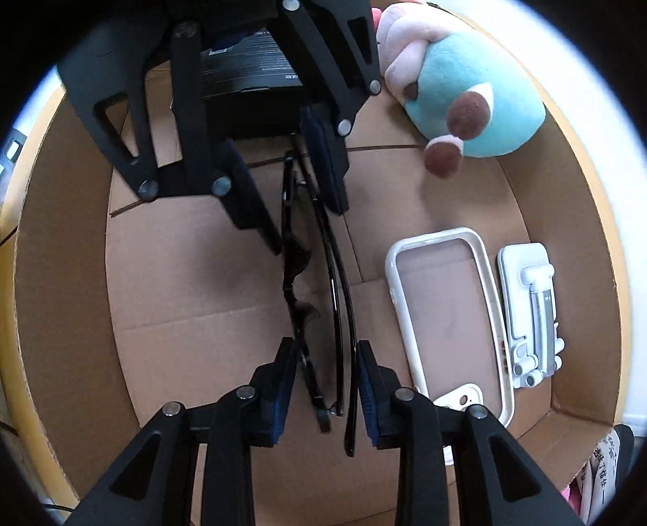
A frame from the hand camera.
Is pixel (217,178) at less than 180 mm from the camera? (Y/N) Y.
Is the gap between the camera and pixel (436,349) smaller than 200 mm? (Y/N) Y.
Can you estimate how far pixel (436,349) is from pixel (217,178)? Approximately 153 mm.
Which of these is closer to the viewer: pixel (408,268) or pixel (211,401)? Pixel (211,401).
